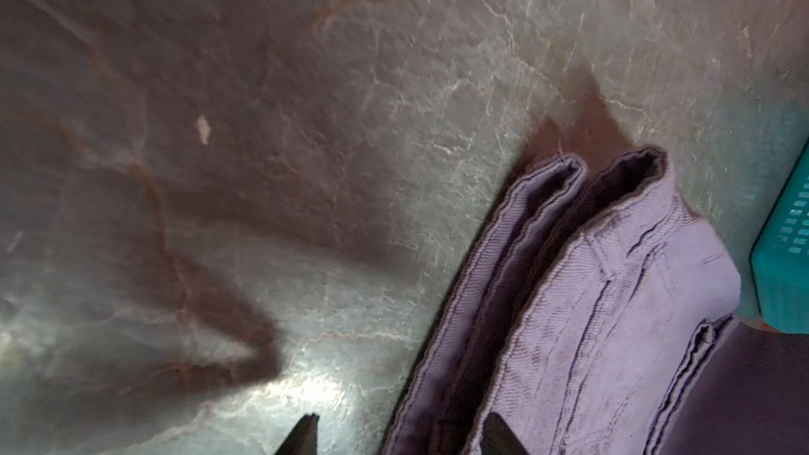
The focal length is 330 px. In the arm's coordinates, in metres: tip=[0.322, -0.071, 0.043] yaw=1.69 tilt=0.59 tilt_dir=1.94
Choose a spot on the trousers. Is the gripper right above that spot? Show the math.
Trousers: pixel (596, 334)
Spot straight below the gripper: (355, 369)
Error right in the picture ~ 0.116 m
Error up in the picture ~ -0.014 m, ignoring height (the point only appears above the landing spot because of the viewpoint)
Picture right, in the arm's axes = (cos(yaw), sin(yaw)) = (cos(1.69), sin(1.69)) = (-0.119, 0.993)
Picture up, in the arm's axes = (-sin(yaw), cos(yaw)) = (-0.993, -0.119)
Move = error right * picture right + error up * picture up = 0.116 * (-0.119, 0.993) + (-0.014) * (-0.993, -0.119) = (0.000, 0.117) m
New position = tip + move = (0.322, -0.071) + (0.000, 0.117) = (0.322, 0.046) m
Distance to move = sqrt(0.000**2 + 0.117**2) = 0.117 m
Lined up (within 0.02 m)? 0.117 >= 0.02, so no
